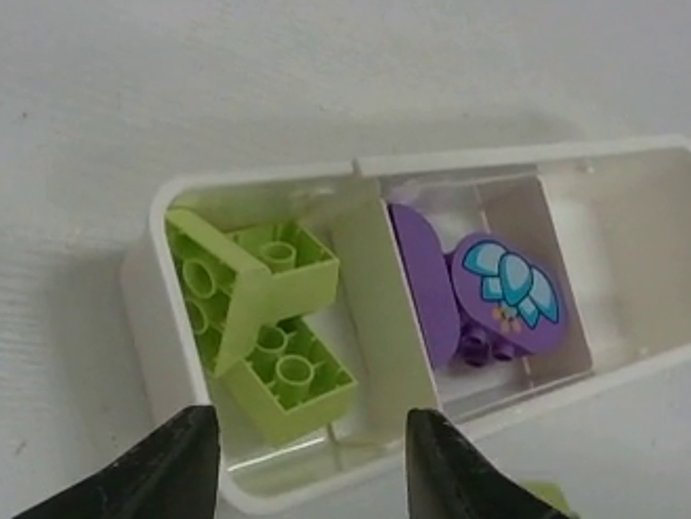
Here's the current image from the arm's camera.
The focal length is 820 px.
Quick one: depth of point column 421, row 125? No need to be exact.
38cm.

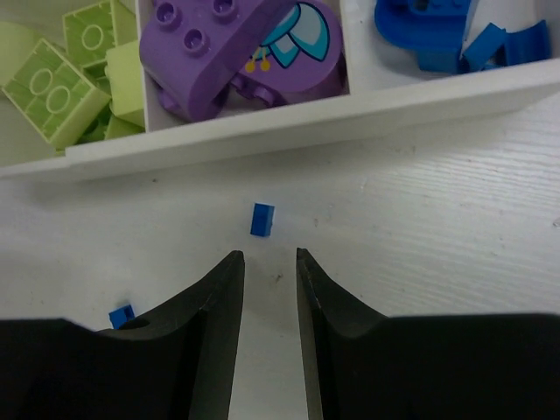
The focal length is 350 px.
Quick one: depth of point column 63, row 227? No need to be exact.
21cm.

